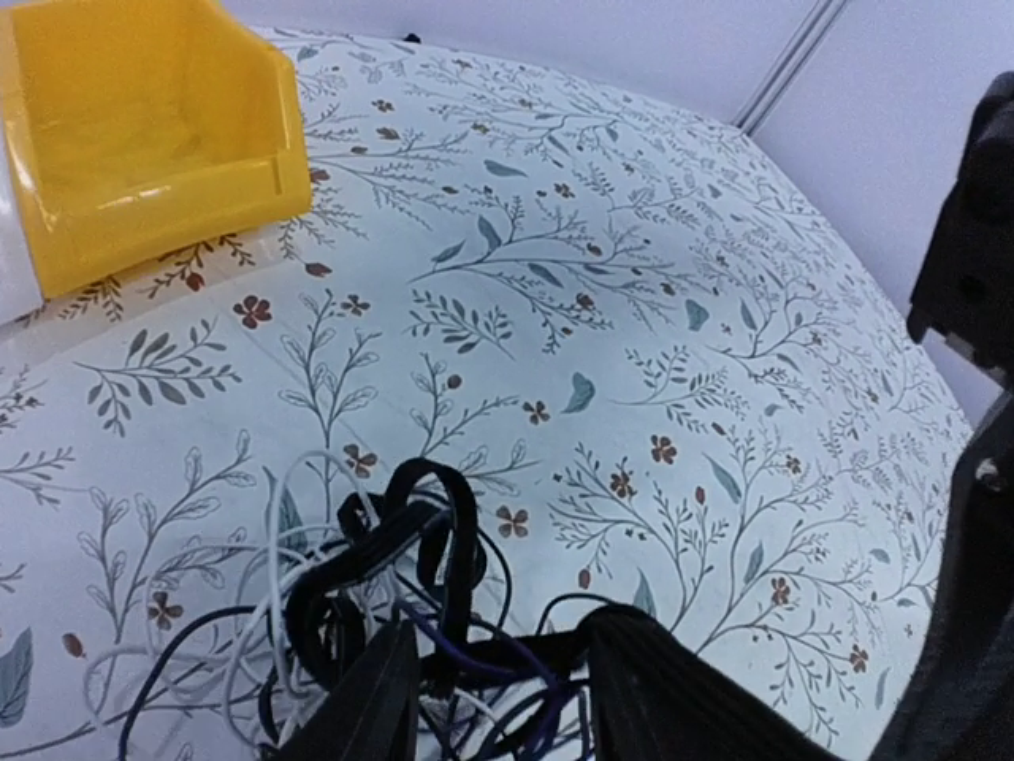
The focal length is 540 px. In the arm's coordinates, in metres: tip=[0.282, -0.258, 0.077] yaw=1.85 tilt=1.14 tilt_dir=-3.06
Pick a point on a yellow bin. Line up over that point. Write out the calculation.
Yellow bin: pixel (143, 127)
Spot straight below the gripper: (479, 654)
Gap right in the image ≈ -0.190 m
Gap up in the image ≈ 0.241 m
Image right, in the arm's axes = (cos(yaw), sin(yaw)) = (cos(1.85), sin(1.85)) = (-0.276, 0.961)
Image up, in the arm's axes = (-sin(yaw), cos(yaw)) = (-0.961, -0.276)
Move = gap right × image right + gap up × image up = -0.190 × (-0.276, 0.961) + 0.241 × (-0.961, -0.276) = (-0.179, -0.249) m
New position = tip + move = (0.282, -0.258) + (-0.179, -0.249) = (0.103, -0.507) m
Length of the move = √((-0.179)² + (-0.249)²) = 0.307 m
Lined up to begin with (within 0.02 m)? 0.307 ≥ 0.02, so no
